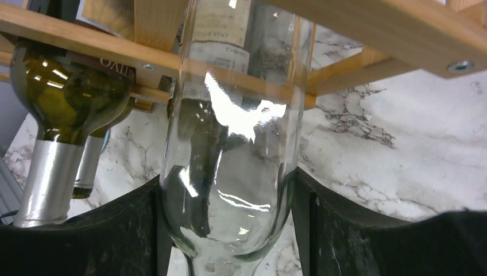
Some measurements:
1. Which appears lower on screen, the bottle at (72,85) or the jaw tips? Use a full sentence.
In the 2D image, the jaw tips appear lower than the bottle at (72,85).
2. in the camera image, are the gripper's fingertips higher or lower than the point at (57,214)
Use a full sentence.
The gripper's fingertips are higher in the camera image.
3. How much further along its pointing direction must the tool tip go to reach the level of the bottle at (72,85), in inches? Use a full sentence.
Moving straight along its axis, the tool tip reaches the level of the bottle at (72,85) after 2.1 in.
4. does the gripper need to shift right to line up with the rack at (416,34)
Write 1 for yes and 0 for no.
1
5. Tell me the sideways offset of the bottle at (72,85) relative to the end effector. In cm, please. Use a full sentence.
The side-to-side move that centers the gripper on the bottle at (72,85) is 11.0 cm left.
